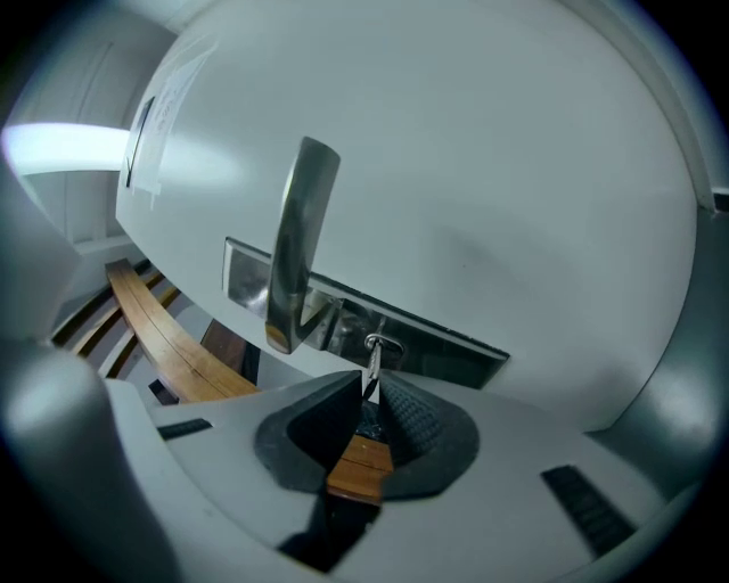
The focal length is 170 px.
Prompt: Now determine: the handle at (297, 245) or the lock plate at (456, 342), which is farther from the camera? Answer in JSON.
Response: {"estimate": "lock plate"}

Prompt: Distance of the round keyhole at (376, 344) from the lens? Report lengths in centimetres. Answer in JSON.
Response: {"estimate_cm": 15.3}

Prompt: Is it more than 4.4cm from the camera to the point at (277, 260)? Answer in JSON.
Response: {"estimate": true}

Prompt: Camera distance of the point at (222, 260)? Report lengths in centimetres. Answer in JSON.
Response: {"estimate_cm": 16.6}

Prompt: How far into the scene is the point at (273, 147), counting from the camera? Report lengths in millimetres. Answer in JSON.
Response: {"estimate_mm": 126}

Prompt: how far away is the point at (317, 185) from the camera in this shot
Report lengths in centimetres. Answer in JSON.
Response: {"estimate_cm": 7.8}

